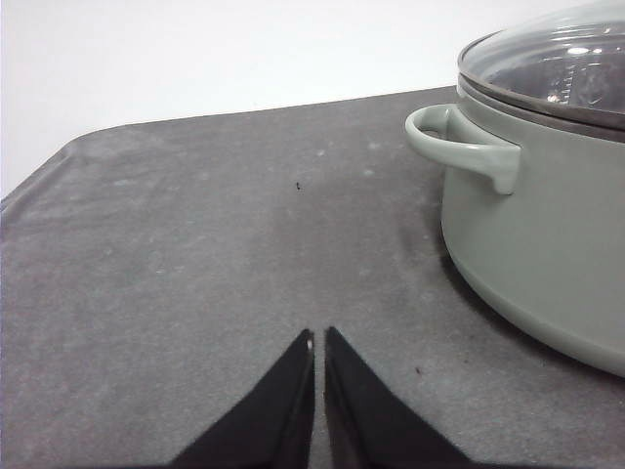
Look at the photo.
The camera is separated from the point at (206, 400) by 256 millimetres.
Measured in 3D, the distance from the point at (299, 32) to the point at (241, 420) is 665 millimetres.
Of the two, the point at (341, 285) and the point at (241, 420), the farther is the point at (341, 285).
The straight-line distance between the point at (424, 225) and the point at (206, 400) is 226 millimetres.
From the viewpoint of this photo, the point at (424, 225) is 386 millimetres away.
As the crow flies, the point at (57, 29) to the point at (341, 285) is 601 millimetres.
